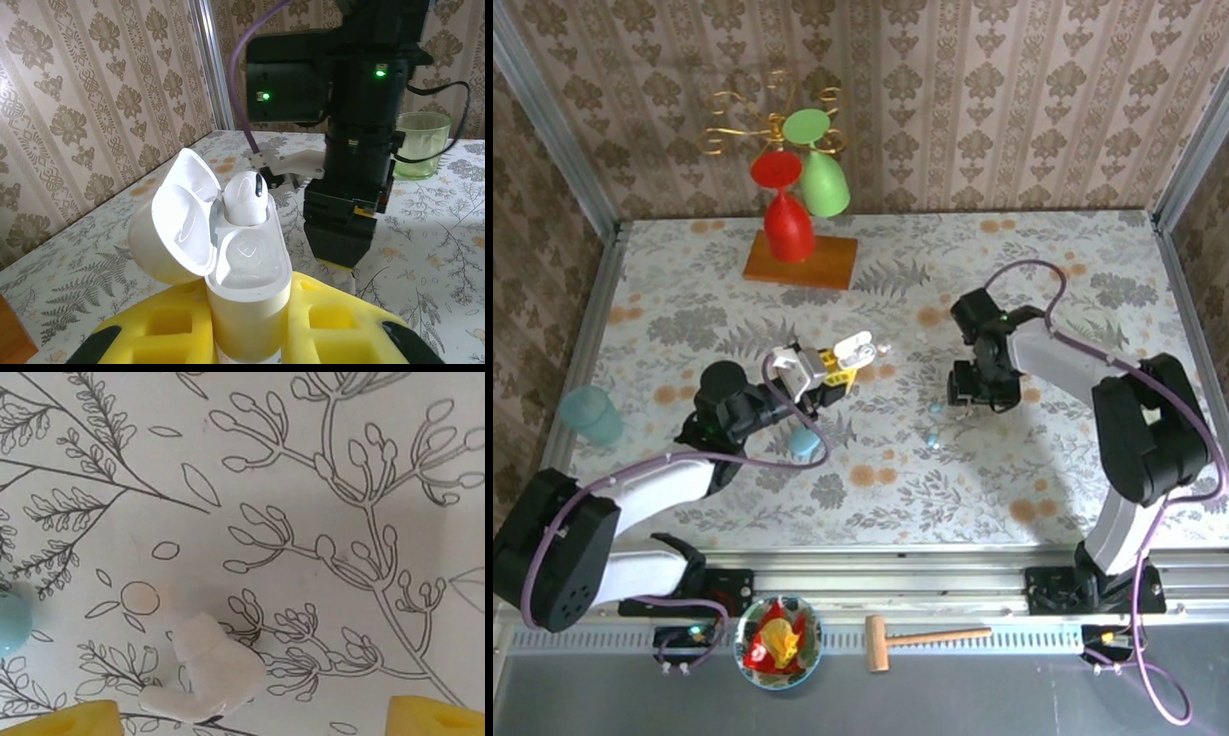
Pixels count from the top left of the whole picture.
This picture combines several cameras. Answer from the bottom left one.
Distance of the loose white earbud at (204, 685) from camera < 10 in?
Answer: yes
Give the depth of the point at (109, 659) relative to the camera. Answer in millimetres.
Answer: around 130 mm
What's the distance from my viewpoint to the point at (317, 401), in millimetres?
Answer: around 101 mm
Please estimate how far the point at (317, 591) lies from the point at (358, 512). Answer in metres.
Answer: around 0.020 m
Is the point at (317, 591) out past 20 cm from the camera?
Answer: no
